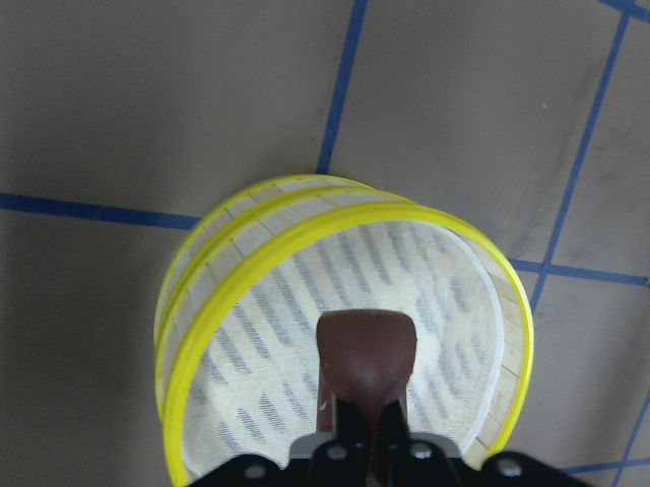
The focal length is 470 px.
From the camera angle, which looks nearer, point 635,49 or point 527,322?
point 527,322

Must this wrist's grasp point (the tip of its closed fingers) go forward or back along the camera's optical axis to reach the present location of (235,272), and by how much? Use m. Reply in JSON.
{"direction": "forward", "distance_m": 0.056}

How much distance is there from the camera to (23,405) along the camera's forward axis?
1.021ft

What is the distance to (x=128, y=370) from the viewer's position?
331 mm

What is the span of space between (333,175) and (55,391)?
0.243 m

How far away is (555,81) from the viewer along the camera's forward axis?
1.300 ft

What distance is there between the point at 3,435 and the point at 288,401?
199 millimetres

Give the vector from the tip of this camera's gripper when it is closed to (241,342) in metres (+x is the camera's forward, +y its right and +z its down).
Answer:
(0.100, -0.061, -0.003)

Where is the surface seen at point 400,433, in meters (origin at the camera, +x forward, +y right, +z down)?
(0.124, 0.019, 0.051)

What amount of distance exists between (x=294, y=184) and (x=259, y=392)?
0.132m

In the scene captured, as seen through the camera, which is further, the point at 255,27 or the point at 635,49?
the point at 635,49

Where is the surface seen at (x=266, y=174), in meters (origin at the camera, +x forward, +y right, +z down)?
(0.329, -0.044, -0.048)

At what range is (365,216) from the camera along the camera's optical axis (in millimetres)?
229

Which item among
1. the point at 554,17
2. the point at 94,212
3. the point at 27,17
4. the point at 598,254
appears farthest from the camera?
the point at 598,254

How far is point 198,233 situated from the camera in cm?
30.2

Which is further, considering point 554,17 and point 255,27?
point 554,17

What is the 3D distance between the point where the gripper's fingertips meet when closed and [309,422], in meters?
0.145

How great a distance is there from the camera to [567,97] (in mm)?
405

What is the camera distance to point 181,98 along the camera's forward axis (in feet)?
0.973

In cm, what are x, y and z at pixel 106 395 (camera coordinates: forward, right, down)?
(33.0, -15.7, 10.7)

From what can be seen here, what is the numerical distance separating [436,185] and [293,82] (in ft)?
0.465

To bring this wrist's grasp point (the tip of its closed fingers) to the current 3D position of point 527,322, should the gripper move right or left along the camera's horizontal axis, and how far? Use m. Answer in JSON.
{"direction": "right", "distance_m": 0.109}

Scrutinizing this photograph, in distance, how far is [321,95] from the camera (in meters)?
0.328

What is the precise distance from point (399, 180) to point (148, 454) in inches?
11.14

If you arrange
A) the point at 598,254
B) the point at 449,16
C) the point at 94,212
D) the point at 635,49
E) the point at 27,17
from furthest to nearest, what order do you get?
1. the point at 598,254
2. the point at 635,49
3. the point at 449,16
4. the point at 94,212
5. the point at 27,17

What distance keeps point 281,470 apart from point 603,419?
57.0 cm

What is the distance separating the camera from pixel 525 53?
0.378 meters
